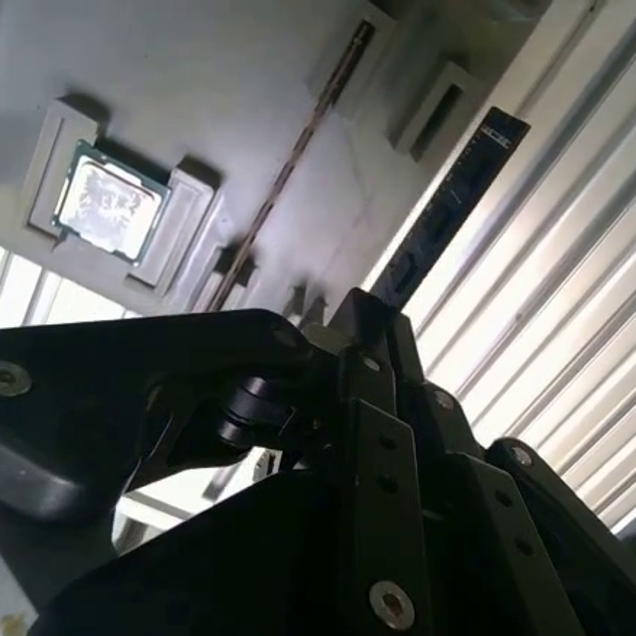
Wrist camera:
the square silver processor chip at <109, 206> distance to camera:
22.2 cm
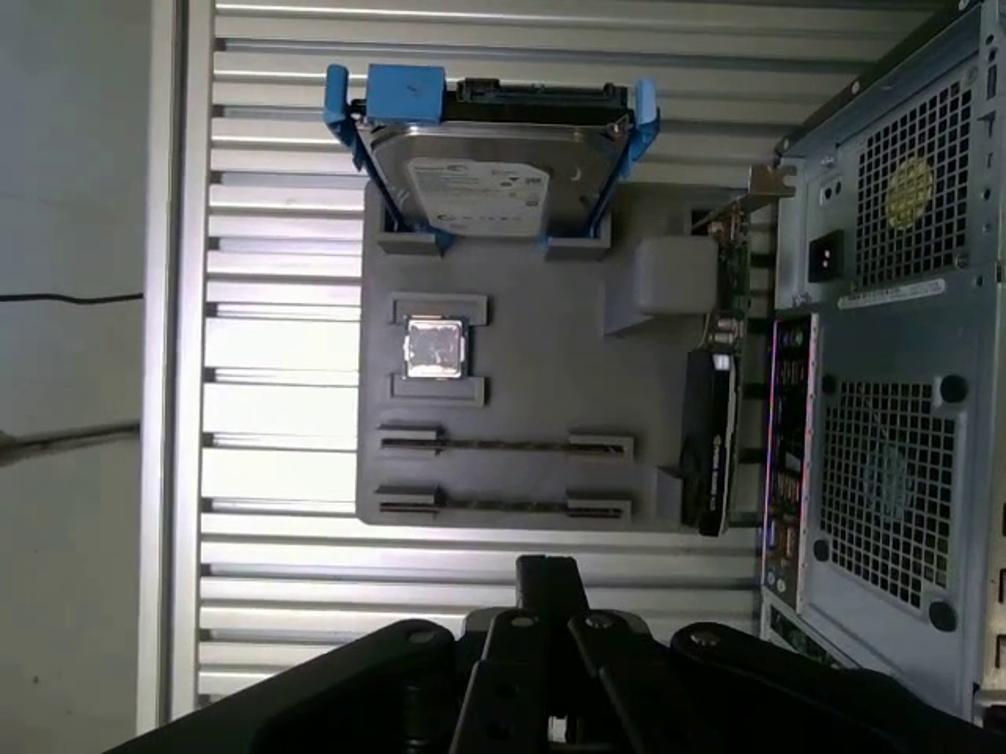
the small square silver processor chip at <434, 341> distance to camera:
35.3 cm
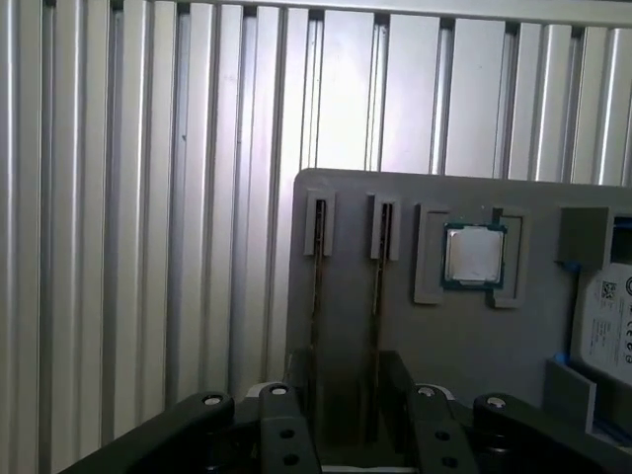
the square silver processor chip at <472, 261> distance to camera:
22.2 cm
